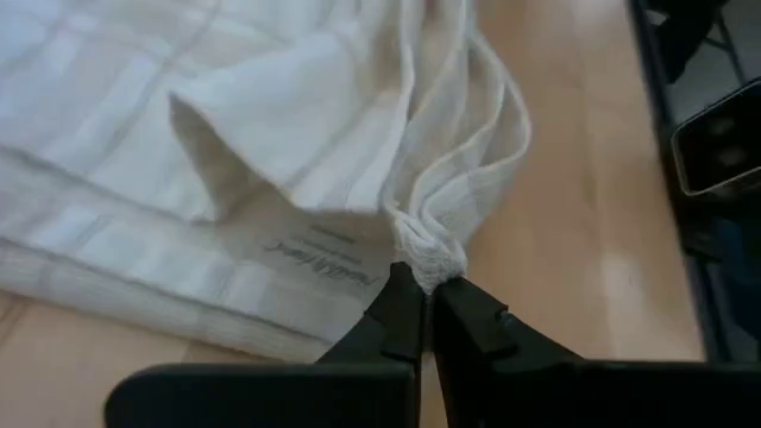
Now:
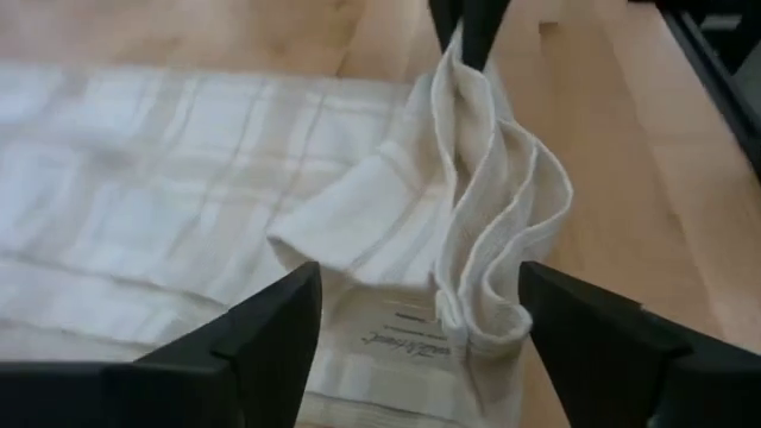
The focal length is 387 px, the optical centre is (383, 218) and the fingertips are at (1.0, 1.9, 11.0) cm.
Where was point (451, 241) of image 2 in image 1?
[397, 165]
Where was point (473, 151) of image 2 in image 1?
[429, 62]
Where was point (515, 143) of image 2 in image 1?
[478, 69]
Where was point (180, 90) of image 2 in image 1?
out of view
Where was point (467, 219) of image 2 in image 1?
[415, 146]
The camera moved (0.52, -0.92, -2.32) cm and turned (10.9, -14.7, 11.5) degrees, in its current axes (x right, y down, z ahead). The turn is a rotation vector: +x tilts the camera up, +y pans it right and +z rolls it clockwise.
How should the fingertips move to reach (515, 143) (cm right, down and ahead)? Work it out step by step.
Match in image 1: (478, 69)
Lens distortion: small
Corrected for the turn = (478, 69) rotated by (-10.9, 14.7, -11.5) degrees = (556, 113)
Parallax in x = 556 - 515 = 41 px
Pixels from centre = 556 - 383 = 173 px
Depth = (focal length * move right - pixels from centre * move ahead) / parallax = (387 * 0.52 - 173 * (-2.32)) / 41 = (201.24 - (-401.36)) / 41 = 602.6 / 41 = 14.7 cm
Right of the camera = (x - centre x) * depth / focal length = (515 - 383) * 14.7 / 387 = 5.0 cm
Down from the camera = (y - centre y) * depth / focal length = (143 - 218) * 14.7 / 387 = -2.8 cm
Offset = (right, down, depth) - fingertips = (5.0, -2.8, 14.7) - (1.0, 1.9, 11.0) = (4.0, -4.7, 3.7) cm
Between the fingers? no
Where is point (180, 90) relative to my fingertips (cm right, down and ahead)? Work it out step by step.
Match in image 1: out of view, so can't triangulate
Depth by eye: about 26.1 cm
Right of the camera: about -13.9 cm
Down from the camera: about -8.7 cm
Offset = (right, down, depth) - fingertips = (-13.9, -8.7, 26.1) - (1.0, 1.9, 11.0) = (-14.9, -10.6, 15.1) cm
Between the fingers? no
